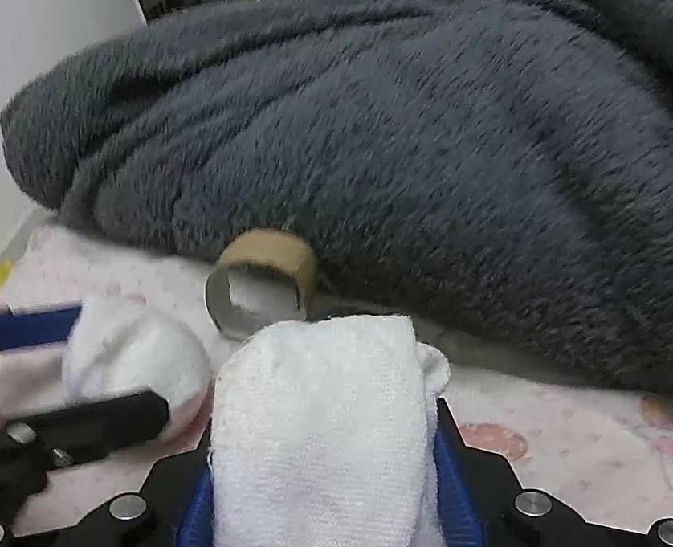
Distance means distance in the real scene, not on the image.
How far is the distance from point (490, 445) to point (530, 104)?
12.2 centimetres

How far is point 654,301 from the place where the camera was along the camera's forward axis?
128 millimetres

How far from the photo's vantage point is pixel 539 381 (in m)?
0.160

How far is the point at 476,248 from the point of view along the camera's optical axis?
15.7cm

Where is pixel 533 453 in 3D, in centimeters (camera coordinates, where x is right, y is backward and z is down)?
(6.2, -13.9, 5.6)

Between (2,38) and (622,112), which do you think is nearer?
(622,112)

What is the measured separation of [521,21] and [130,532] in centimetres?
24.7

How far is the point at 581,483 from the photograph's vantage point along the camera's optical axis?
0.416 ft

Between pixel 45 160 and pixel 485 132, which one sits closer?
pixel 485 132

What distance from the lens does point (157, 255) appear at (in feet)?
0.892

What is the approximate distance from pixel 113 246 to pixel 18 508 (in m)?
0.221

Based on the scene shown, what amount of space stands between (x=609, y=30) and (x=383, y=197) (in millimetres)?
152

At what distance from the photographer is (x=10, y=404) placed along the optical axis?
8.20 inches

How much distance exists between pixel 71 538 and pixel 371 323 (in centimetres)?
8.0

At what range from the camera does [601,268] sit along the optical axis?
14.0 cm

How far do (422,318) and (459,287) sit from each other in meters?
0.028

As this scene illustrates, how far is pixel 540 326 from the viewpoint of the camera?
0.151m

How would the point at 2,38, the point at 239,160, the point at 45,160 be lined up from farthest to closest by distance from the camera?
1. the point at 2,38
2. the point at 45,160
3. the point at 239,160

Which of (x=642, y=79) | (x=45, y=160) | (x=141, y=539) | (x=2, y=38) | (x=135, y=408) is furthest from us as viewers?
(x=2, y=38)

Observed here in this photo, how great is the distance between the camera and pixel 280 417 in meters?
0.099

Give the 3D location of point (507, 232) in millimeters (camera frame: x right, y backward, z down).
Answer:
(55, -153, -13)

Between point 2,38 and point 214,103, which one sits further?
point 2,38

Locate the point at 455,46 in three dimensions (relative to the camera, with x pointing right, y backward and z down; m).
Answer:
(0.054, -0.203, -0.103)
